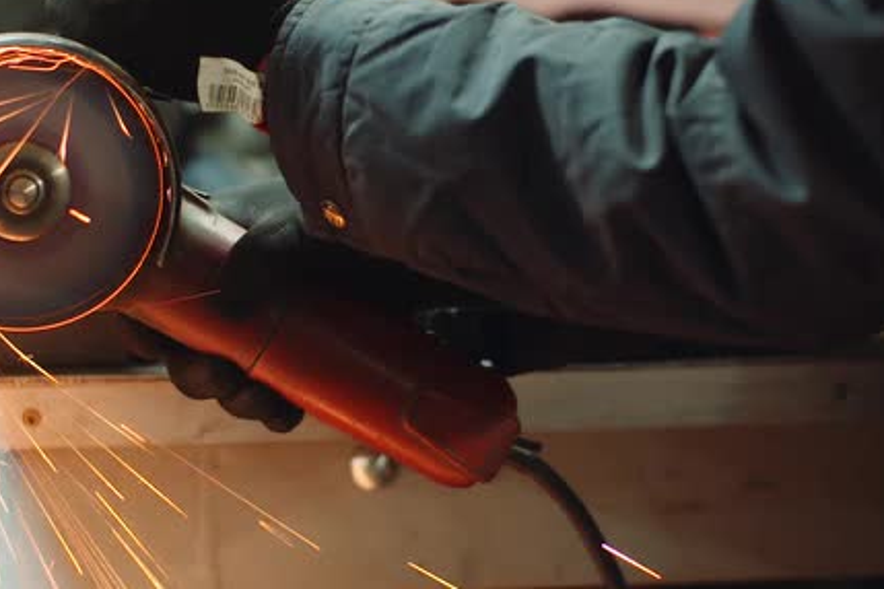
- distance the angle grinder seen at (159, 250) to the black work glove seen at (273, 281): 60 mm.
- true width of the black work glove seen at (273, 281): 105 mm.
